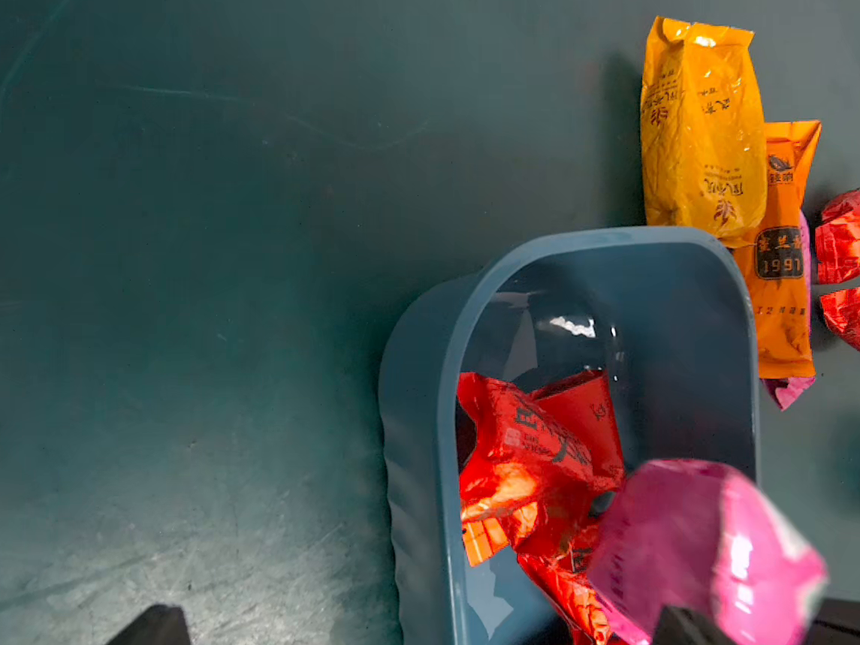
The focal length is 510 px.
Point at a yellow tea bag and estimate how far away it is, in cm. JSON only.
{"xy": [703, 134], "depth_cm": 24.3}
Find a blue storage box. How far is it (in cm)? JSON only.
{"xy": [633, 302], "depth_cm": 23.7}
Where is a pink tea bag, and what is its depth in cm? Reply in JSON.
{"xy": [698, 547], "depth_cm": 13.2}
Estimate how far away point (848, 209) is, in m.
0.346
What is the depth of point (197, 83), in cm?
16.0
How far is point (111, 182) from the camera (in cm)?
14.9
